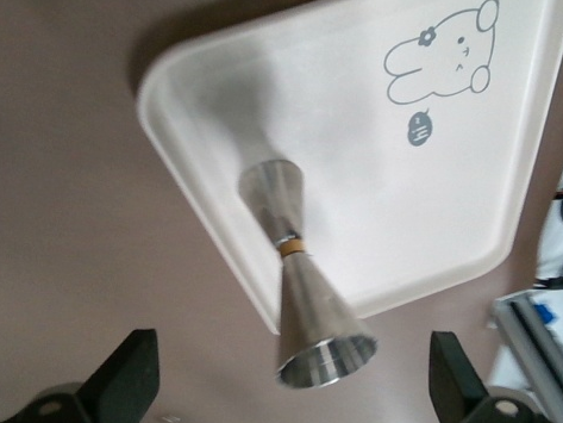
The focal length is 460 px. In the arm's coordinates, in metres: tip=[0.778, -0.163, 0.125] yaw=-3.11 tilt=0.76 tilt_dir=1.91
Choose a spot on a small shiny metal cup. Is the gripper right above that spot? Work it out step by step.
Small shiny metal cup: at (301, 292)
Going straight down, the gripper lands at: (235, 140)
Error right in the image ≈ 0.012 m
Error up in the image ≈ -0.020 m
Image right, in the arm's axes = (cos(yaw), sin(yaw)) = (cos(-3.11), sin(-3.11)) = (-1.000, -0.032)
Image up, in the arm's axes = (-sin(yaw), cos(yaw)) = (0.032, -1.000)
Move = error right × image right + error up × image up = 0.012 × (-1.000, -0.032) + (-0.020) × (0.032, -1.000) = (-0.013, 0.020) m
New position = tip + move = (0.778, -0.163) + (-0.013, 0.020) = (0.765, -0.143) m
Distance to move = √((-0.013)² + 0.020²) = 0.024 m
Lined up (within 0.02 m)? 0.024 ≥ 0.02, so no
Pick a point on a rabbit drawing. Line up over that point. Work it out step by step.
Rabbit drawing: at (448, 57)
Going straight down, the gripper lands at: (235, 140)
Error right in the image ≈ 0.119 m
Error up in the image ≈ 0.029 m
Image right, in the arm's axes = (cos(yaw), sin(yaw)) = (cos(-3.11), sin(-3.11)) = (-1.000, -0.032)
Image up, in the arm's axes = (-sin(yaw), cos(yaw)) = (0.032, -1.000)
Move = error right × image right + error up × image up = 0.119 × (-1.000, -0.032) + 0.029 × (0.032, -1.000) = (-0.118, -0.033) m
New position = tip + move = (0.778, -0.163) + (-0.118, -0.033) = (0.660, -0.196) m
Distance to move = √((-0.118)² + (-0.033)²) = 0.123 m
Lined up before the move (within 0.02 m)? 0.123 ≥ 0.02, so no
